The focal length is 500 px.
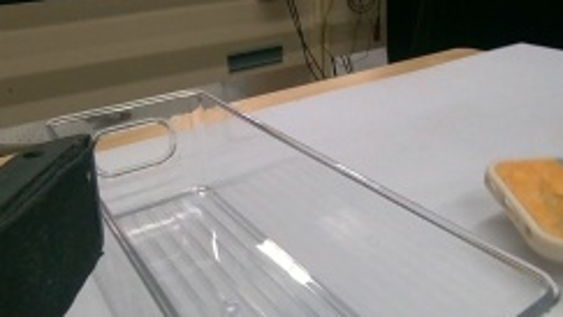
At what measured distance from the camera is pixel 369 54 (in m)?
1.946

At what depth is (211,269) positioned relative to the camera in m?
0.281

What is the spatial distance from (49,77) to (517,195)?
1.361m

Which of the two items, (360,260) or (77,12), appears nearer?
(360,260)

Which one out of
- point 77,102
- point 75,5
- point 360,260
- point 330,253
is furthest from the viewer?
point 77,102

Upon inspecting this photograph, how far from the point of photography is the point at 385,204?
0.209 meters

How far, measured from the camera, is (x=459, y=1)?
1.569 meters

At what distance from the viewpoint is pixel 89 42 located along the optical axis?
138.9 centimetres

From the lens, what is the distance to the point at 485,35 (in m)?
1.656

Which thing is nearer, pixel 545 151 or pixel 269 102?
pixel 545 151

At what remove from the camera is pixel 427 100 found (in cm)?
51.8

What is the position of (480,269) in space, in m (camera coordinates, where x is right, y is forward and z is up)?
(0.067, 0.171, -0.037)

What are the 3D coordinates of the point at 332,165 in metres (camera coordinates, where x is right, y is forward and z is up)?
(0.023, 0.225, -0.003)

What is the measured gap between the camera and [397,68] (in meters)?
0.712

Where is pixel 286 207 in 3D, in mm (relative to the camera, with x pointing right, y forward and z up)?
(3, 301, -28)

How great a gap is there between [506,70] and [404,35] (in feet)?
3.555

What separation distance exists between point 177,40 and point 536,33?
1093 mm

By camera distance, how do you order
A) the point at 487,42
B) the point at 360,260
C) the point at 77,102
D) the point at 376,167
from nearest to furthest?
1. the point at 360,260
2. the point at 376,167
3. the point at 77,102
4. the point at 487,42

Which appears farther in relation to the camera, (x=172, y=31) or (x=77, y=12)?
(x=172, y=31)

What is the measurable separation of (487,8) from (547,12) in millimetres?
224

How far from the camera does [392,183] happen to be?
0.362m

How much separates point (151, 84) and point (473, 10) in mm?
1060

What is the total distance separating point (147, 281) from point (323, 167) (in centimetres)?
11.1
